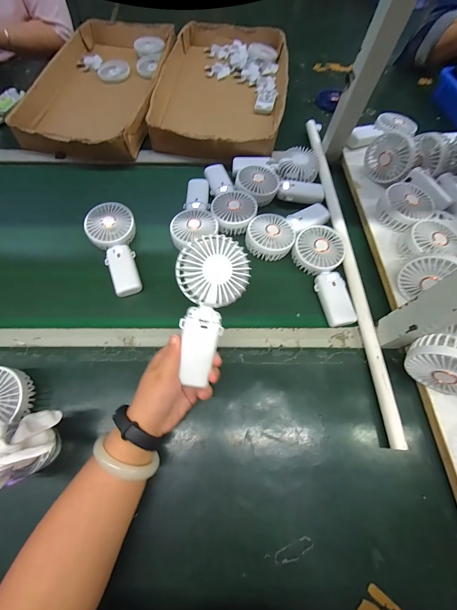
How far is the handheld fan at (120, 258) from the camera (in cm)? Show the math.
Edge pixels: (97, 204), (141, 291)
Real span: about 17.9 cm
Apparent span = sqrt((141 - 97)^2 + (291 - 204)^2) = 97 px
Focal length: about 270 px
Depth = focal length * real span / apparent span = 270 * 17.9 / 97 = 49.8 cm
